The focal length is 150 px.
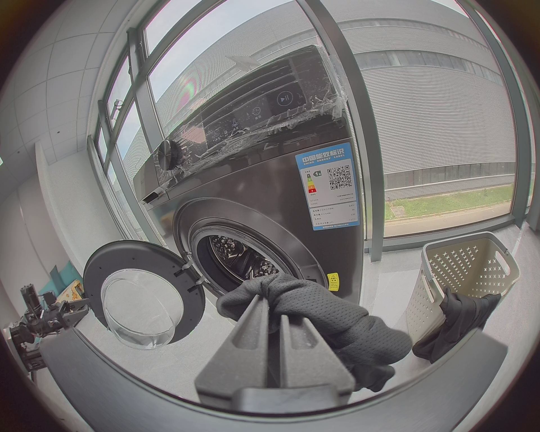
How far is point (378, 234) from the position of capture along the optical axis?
2.215ft

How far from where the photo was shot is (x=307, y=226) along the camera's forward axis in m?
0.214

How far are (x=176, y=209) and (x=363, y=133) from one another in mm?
725

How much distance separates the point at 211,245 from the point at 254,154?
0.392 m

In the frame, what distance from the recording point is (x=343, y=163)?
155 mm

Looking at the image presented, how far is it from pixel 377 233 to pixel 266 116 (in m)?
0.808

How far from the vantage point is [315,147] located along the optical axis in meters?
0.158

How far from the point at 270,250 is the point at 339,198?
16.2 cm

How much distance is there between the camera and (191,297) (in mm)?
431

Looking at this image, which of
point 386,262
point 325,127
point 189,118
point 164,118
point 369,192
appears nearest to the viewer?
point 325,127

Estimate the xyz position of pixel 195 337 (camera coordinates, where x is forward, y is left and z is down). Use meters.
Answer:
(0.646, 0.441, 0.718)

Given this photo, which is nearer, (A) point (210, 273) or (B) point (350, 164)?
(B) point (350, 164)

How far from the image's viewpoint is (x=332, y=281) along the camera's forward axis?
0.250 metres

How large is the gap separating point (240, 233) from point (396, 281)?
0.843 m

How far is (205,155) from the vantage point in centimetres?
20.6

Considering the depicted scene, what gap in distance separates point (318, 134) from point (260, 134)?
68 millimetres

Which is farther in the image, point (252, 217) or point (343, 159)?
point (252, 217)

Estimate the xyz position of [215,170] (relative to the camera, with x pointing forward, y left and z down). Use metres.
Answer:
(0.220, 0.087, -0.073)

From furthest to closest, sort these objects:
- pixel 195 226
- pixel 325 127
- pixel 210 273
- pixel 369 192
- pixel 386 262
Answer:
pixel 386 262, pixel 369 192, pixel 210 273, pixel 195 226, pixel 325 127

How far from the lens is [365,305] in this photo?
55.6cm

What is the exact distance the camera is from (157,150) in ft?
0.863

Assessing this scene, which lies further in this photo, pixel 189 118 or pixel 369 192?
pixel 369 192

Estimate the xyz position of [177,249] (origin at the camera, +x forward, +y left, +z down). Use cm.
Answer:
(43.4, 31.0, 11.4)
